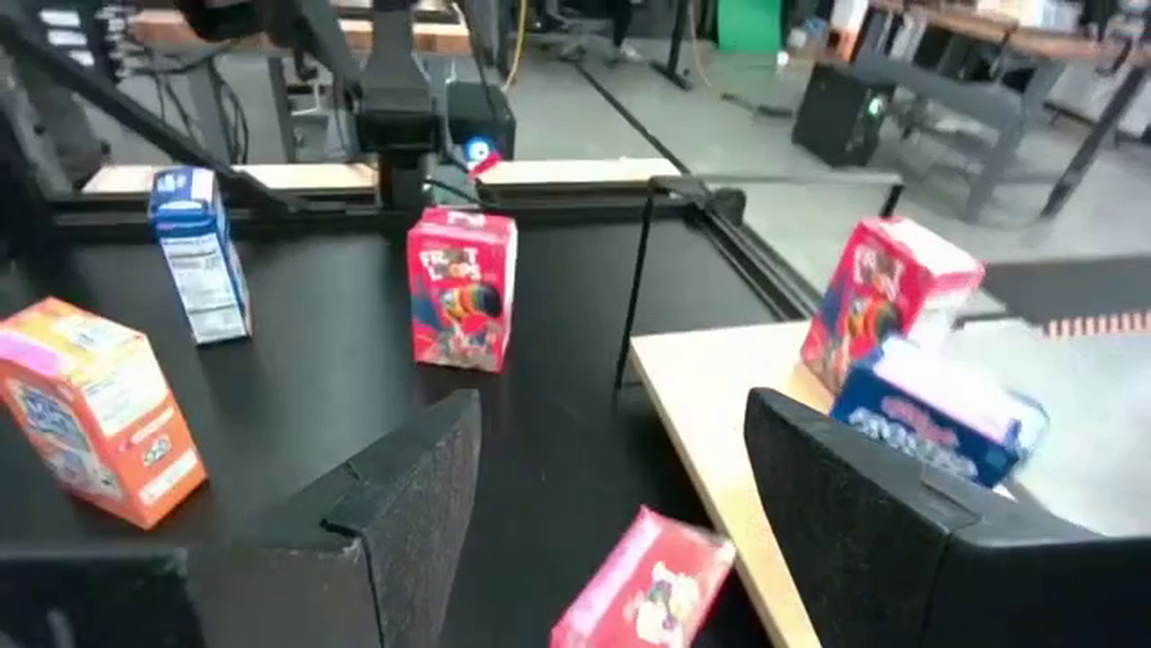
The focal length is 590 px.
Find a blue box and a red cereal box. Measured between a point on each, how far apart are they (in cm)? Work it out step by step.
Blue box: at (186, 206), depth ≈ 41.3 cm
Red cereal box: at (905, 279), depth ≈ 37.0 cm
Gap in the image plane ≈ 49.0 cm
Depth gap = 41.3 − 37.0 = 4.3 cm
Straight-line distance = √(gap in the image plane² + depth gap²) = √(49.0² + 4.3²) = 49.2 cm
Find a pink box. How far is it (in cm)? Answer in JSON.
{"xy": [461, 242], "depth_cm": 42.1}
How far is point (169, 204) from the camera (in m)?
0.411
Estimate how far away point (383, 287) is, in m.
0.569
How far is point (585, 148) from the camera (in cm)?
324.1
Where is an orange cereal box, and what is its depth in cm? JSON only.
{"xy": [90, 402], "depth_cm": 28.8}
